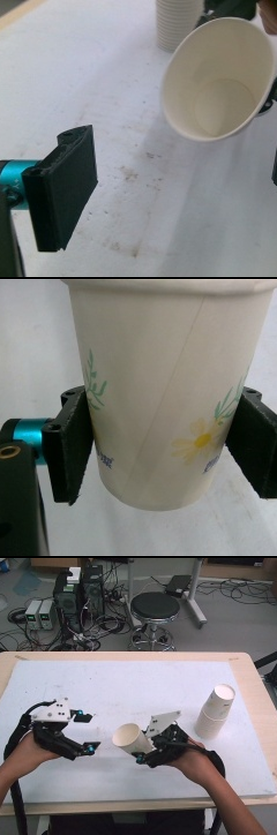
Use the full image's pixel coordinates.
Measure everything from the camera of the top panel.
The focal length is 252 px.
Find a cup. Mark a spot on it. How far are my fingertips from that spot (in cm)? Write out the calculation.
Where the fingertips would meet: pixel (184, 154), depth ≈ 11.4 cm
Cup: pixel (218, 77), depth ≈ 21.0 cm
Forward = object depth - fingertip depth = 21.0 - 11.4 = 9.6 cm
Right of the fingertips ≈ 3.7 cm
Down from the fingertips ≈ -5.8 cm
Total distance = sqrt(forward^2 + right^2 + down^2) = sqrt(9.6^2 + 3.7^2 + (-5.8)^2) = 11.8 cm
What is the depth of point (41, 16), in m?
0.470
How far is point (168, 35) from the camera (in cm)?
37.4
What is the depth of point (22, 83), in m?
0.345
